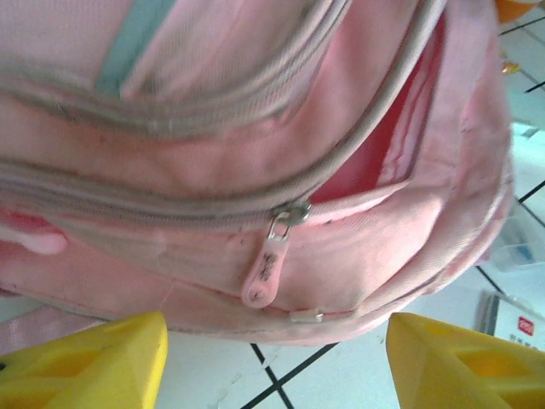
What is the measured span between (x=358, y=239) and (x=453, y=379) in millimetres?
74

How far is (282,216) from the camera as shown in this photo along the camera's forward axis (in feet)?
0.393

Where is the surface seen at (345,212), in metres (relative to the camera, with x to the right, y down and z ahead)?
(0.028, 0.002, 0.128)

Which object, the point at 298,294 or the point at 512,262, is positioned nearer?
the point at 298,294

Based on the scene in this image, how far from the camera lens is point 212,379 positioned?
217 millimetres

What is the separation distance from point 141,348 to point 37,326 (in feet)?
0.618

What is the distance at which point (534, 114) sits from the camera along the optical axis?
1.220 feet

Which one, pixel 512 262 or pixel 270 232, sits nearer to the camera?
pixel 270 232

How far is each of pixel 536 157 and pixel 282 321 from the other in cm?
38.9

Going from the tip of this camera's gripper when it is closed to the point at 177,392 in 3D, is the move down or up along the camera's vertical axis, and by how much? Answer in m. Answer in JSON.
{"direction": "down", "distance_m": 0.083}

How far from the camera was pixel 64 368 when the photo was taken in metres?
0.072

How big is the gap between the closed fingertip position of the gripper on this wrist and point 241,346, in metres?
0.151

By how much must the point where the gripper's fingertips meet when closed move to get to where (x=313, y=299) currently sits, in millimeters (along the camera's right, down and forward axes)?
(16, 4, 46)

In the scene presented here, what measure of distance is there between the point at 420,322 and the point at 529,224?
1.058ft

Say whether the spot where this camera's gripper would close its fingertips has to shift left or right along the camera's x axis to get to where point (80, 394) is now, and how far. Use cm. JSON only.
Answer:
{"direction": "left", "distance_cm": 3.3}

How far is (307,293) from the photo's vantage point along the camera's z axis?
139mm

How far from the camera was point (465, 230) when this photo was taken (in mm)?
152

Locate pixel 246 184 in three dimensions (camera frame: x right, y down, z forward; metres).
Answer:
(-0.009, -0.008, 0.118)

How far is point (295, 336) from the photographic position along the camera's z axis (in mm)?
148

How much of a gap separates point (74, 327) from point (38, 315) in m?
0.026

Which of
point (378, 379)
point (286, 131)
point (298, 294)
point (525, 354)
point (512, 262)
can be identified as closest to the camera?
point (525, 354)

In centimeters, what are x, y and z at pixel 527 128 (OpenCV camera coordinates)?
(27.9, -8.5, 36.2)

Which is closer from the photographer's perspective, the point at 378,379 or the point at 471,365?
the point at 471,365

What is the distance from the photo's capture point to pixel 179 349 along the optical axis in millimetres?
222

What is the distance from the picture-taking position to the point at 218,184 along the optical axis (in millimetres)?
119

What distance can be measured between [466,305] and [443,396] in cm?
24.0

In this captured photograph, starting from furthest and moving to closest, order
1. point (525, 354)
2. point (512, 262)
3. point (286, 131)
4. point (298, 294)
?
point (512, 262) > point (298, 294) > point (286, 131) > point (525, 354)
